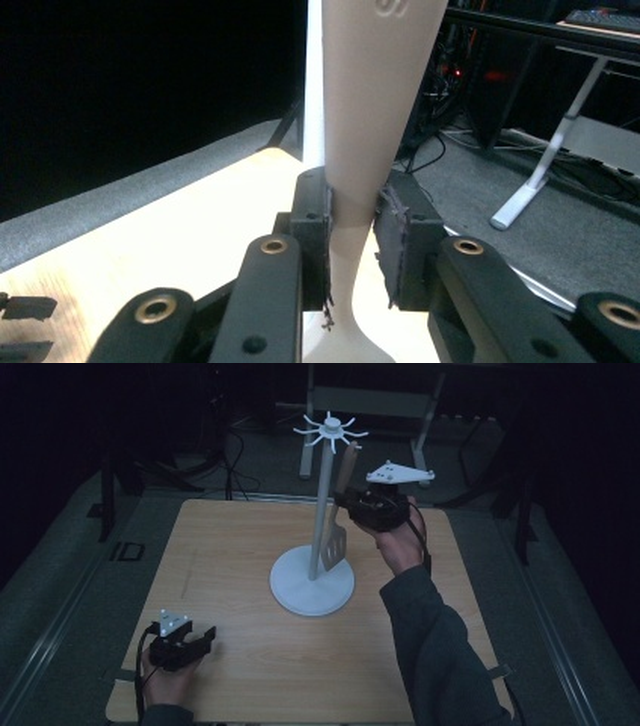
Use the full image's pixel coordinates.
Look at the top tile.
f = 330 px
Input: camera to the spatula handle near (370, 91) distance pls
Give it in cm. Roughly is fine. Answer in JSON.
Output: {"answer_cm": 7}
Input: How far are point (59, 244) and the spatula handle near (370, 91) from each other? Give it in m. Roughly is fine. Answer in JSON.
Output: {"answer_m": 1.47}
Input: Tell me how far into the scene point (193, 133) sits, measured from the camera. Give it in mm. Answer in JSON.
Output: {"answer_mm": 1501}
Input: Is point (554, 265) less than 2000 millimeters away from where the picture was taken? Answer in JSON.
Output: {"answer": true}
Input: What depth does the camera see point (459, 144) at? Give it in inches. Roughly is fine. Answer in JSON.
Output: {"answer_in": 75}
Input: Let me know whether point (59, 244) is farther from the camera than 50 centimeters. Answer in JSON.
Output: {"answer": true}
